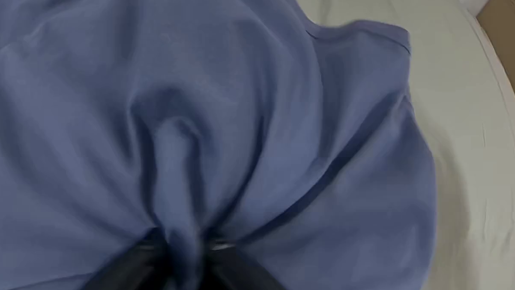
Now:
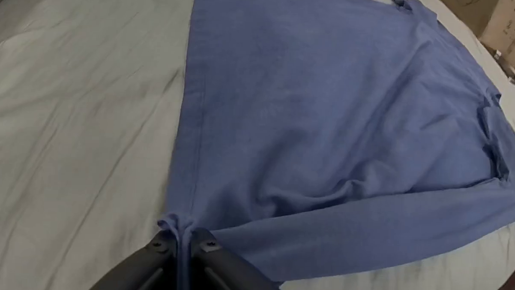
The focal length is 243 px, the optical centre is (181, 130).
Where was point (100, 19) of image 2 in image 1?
out of view
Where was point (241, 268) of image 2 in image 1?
on the gripper
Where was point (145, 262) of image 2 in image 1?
on the gripper
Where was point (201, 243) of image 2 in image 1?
on the gripper
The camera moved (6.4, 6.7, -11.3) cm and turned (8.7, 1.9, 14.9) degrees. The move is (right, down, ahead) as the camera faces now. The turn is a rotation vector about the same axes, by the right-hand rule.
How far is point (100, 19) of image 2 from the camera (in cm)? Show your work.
Match in image 1: out of view, so can't triangulate
Depth ≈ 31.6 cm
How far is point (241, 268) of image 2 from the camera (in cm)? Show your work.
Match in image 1: it moves with the camera, so can't triangulate
Depth ≈ 7.2 cm
